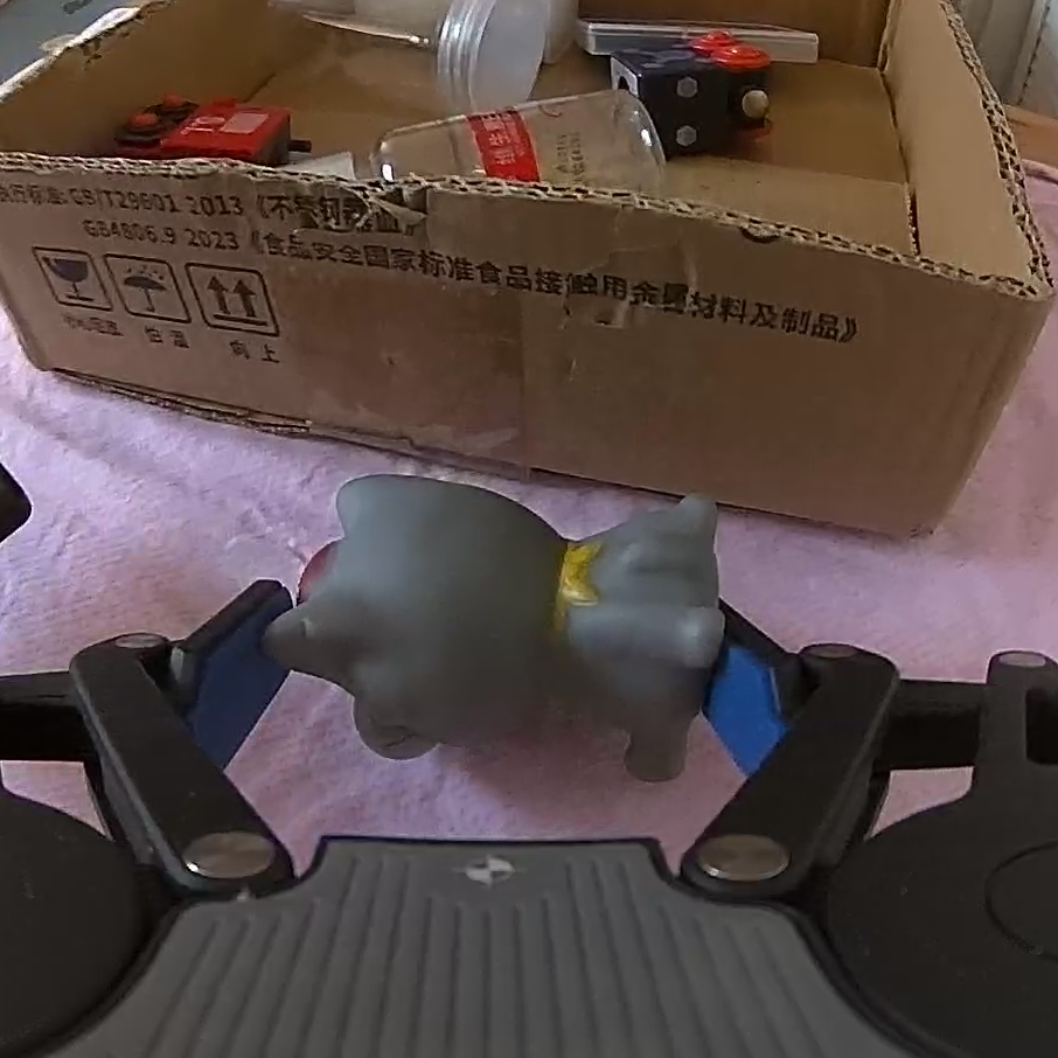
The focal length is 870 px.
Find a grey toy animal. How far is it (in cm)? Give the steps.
Location: (449, 610)
Edges: (293, 610), (720, 642)
Apparent size = sqrt((720 - 293)^2 + (642 - 610)^2) = 428 px
Actual size: about 6.2 cm
Distance = focal length * actual size / apparent size = 870 * 6.2 / 428 = 12.6 cm
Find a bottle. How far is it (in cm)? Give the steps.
Location: (572, 140)
Edges: (395, 130), (660, 143)
Apparent size = sqrt((660 - 395)^2 + (143 - 130)^2) = 265 px
Actual size: about 6.4 cm
Distance = focal length * actual size / apparent size = 870 * 6.4 / 265 = 21.0 cm
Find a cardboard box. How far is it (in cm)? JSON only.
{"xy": [812, 335], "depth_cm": 14.8}
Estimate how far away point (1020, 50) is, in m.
1.020
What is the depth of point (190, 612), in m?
0.182
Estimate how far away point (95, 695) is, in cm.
7.9
